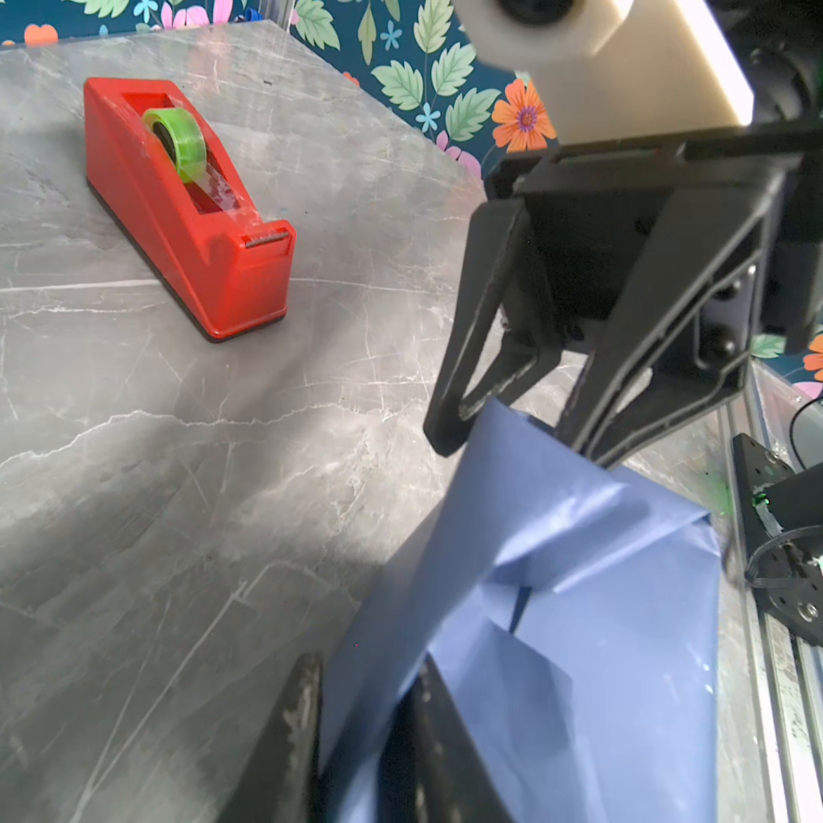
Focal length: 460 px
Could you work out the full three-part move from my fingertips to the tape dispenser at (191, 206)?
a: 98mm to the left / 70mm down / 230mm forward
b: 98mm to the right / 70mm down / 230mm forward
c: 98mm to the right / 70mm up / 230mm forward
d: 98mm to the left / 70mm up / 230mm forward
Answer:
d: 98mm to the left / 70mm up / 230mm forward
